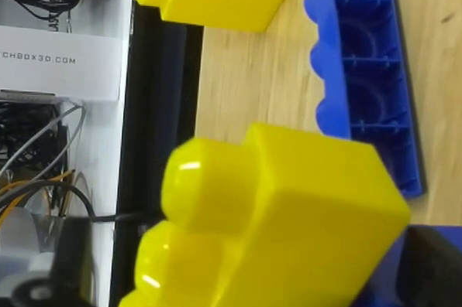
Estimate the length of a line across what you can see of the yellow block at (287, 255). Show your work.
Real span: about 6.1 cm
Edges: (166, 214), (365, 282)
Span in the image = sqrt((365 - 166)^2 + (282 - 214)^2) = 210 px
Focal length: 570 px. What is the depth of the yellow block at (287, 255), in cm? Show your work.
Distance = focal length * real span / span in the image = 570 * 6.1 / 210 = 16.6 cm
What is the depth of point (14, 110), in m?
1.334
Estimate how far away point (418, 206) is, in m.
0.264
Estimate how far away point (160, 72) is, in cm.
66.9
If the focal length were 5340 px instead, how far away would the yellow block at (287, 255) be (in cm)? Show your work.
Distance = focal length * real span / span in the image = 5340 * 6.1 / 210 = 155.1 cm
